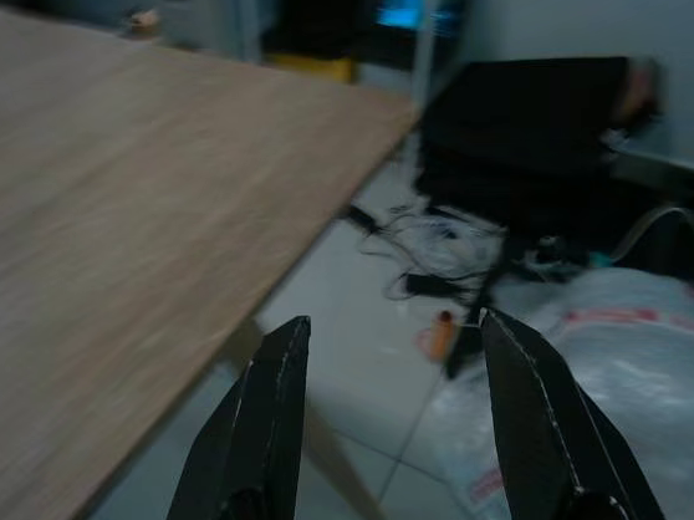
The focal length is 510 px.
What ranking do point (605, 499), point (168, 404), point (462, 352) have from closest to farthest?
1. point (605, 499)
2. point (168, 404)
3. point (462, 352)

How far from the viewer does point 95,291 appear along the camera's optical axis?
26.7cm

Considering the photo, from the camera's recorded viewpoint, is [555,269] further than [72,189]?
Yes

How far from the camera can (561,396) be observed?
0.243 ft

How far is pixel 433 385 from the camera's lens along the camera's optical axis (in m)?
1.024

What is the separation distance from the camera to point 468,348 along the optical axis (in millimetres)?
1064

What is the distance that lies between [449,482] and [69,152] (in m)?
0.763

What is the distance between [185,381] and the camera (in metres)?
0.221

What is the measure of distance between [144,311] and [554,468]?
8.76 inches

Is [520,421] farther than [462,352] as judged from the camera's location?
No

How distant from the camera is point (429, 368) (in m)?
1.050

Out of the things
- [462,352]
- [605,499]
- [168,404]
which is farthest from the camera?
[462,352]

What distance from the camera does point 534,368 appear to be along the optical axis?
8.1 cm

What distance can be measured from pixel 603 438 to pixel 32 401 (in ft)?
0.759

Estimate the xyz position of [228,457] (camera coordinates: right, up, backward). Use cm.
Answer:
(-1.6, -2.7, -7.0)

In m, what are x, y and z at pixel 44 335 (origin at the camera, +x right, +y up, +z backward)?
(-0.145, -0.036, -0.248)

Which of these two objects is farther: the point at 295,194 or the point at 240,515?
the point at 295,194

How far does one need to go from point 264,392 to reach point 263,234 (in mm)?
210

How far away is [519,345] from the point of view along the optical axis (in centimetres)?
8.9

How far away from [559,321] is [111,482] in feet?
2.587

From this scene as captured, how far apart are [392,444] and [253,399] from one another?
3.008ft

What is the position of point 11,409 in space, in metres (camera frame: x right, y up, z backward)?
(-0.142, -0.064, -0.220)

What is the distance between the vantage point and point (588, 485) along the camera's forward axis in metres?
0.066
